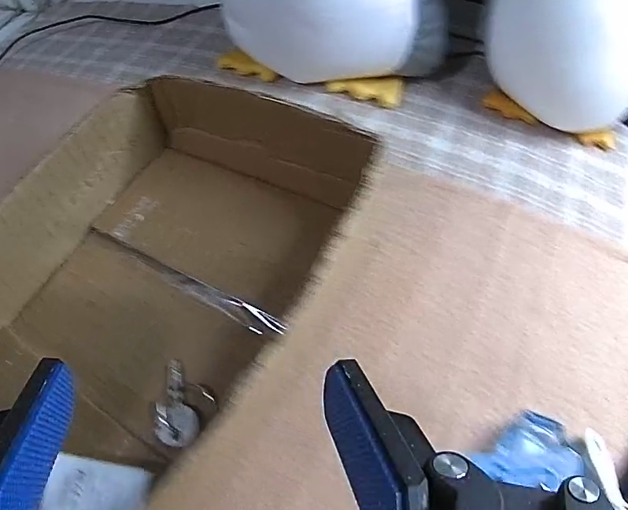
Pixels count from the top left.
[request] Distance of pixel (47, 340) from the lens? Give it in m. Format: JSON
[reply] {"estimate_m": 0.237}
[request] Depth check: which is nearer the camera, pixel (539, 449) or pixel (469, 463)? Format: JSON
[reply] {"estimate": "pixel (469, 463)"}
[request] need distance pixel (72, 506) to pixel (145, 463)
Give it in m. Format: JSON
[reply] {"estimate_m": 0.043}
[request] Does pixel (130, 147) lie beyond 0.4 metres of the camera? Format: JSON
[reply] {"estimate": false}
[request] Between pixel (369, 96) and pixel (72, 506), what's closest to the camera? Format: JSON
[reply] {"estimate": "pixel (72, 506)"}
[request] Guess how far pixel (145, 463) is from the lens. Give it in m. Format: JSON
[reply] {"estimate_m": 0.199}
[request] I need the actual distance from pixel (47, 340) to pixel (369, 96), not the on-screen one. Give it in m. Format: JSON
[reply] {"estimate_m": 0.269}
